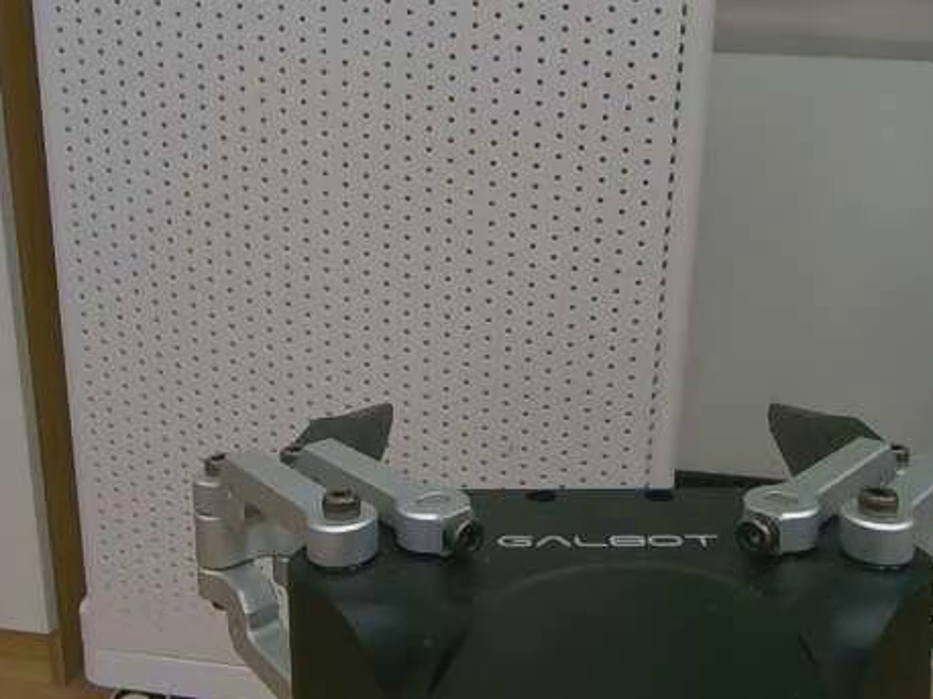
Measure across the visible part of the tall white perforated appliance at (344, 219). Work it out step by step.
True span ≈ 53.5 cm
Edges: (56, 219), (693, 219)
Apparent span = 693 − 56 = 637 px
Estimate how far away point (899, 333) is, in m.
1.139
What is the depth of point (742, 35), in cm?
107.5
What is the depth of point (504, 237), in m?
0.638
